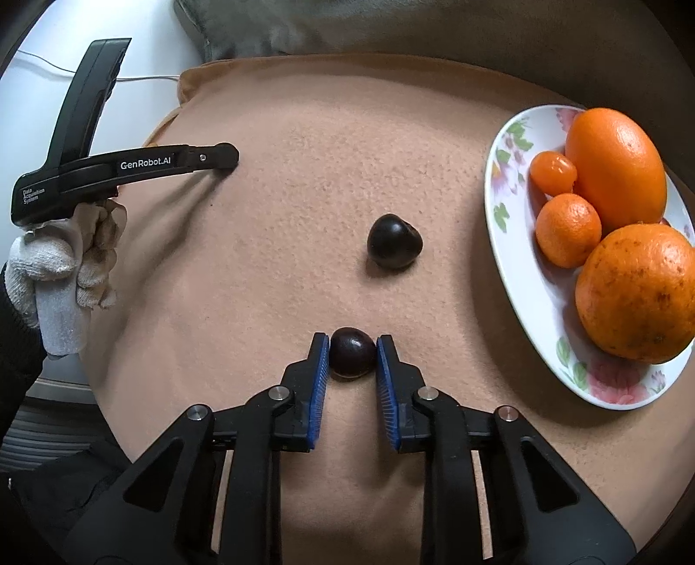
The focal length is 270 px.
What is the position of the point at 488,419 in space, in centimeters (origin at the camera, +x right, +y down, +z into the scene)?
(4.4, 4.6, 6.7)

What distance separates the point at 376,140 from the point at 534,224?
0.114 metres

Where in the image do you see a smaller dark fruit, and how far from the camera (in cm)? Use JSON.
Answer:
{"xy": [352, 350], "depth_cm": 11.3}

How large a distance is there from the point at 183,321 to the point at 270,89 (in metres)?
0.239

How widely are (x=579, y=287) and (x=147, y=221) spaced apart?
34.4 cm

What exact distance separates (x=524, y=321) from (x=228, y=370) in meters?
0.157

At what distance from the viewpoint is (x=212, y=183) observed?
0.201 metres

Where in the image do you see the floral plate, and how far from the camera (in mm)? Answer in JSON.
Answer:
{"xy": [500, 191], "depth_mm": 106}

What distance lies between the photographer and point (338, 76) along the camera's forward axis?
20.1 centimetres

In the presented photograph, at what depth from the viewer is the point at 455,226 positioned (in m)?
0.134

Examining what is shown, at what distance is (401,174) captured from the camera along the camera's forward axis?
15.2cm

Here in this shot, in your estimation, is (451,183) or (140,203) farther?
(140,203)

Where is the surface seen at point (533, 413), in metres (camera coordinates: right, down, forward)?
(0.089, 0.068, 0.094)

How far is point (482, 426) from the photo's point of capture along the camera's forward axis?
0.065 m

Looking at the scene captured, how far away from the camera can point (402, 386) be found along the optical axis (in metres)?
0.083

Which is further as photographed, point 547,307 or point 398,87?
point 398,87

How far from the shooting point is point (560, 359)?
0.259 ft

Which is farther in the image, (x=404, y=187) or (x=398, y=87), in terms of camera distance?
(x=398, y=87)

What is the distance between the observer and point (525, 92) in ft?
0.444
